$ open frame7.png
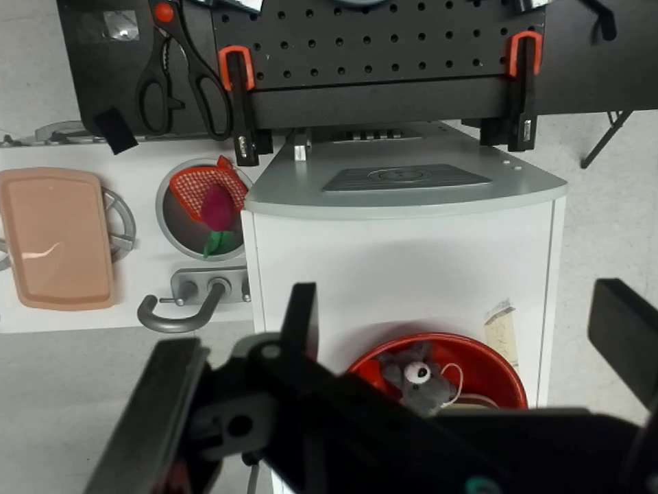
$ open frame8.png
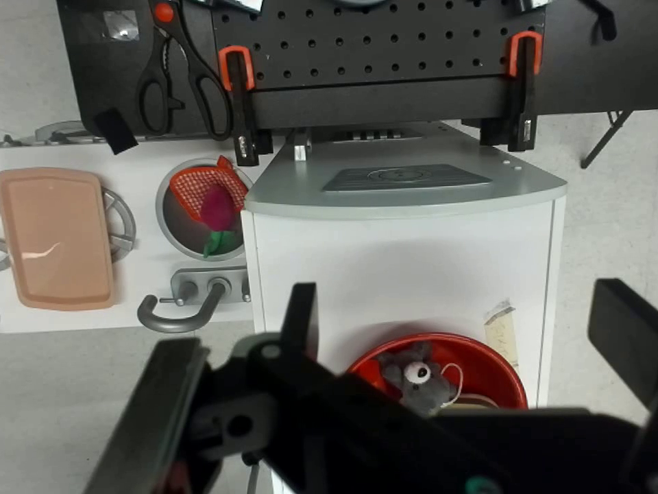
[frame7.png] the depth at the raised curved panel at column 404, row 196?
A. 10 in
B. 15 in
B
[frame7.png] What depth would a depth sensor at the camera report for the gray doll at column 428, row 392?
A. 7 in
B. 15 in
B
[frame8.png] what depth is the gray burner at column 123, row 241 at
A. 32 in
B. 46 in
A
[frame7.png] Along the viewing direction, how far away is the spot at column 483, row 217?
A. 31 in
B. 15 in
B
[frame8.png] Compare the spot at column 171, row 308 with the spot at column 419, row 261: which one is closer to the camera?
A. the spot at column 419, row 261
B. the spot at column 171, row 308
A
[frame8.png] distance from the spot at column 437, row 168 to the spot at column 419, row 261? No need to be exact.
4 in
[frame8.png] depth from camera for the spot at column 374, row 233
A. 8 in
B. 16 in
B
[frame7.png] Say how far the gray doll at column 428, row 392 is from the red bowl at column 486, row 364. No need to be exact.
2 in
